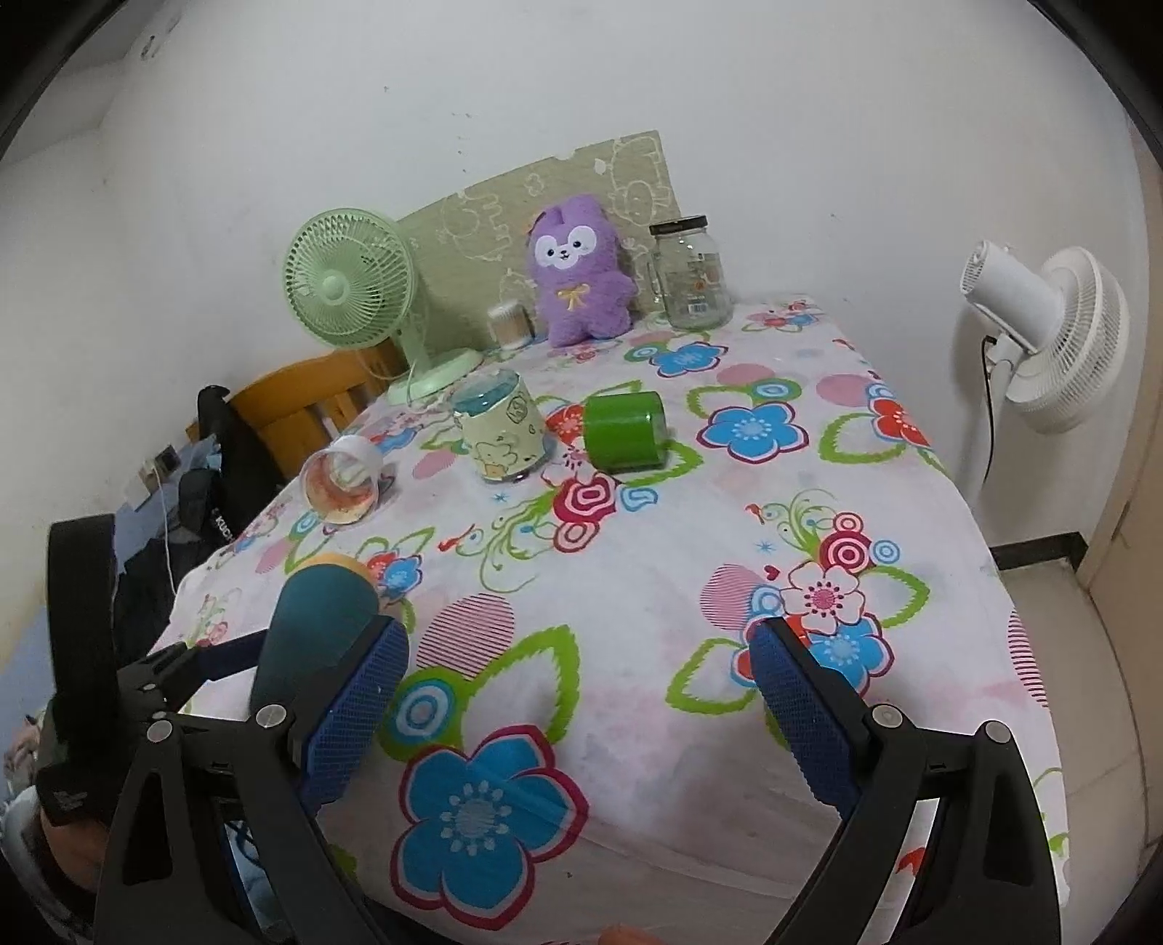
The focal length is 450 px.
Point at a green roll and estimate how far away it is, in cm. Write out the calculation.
Location: (624, 428)
Edges: (622, 394), (628, 469)
Size in the image = √((628 − 622)² + (469 − 394)²) = 75 px
Real size ≈ 5.1 cm
Depth = focal length × real size / size in the image = 450 × 5.1 / 75 = 30.6 cm
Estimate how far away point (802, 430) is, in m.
0.29
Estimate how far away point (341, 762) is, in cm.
6.9
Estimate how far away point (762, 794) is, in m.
0.12
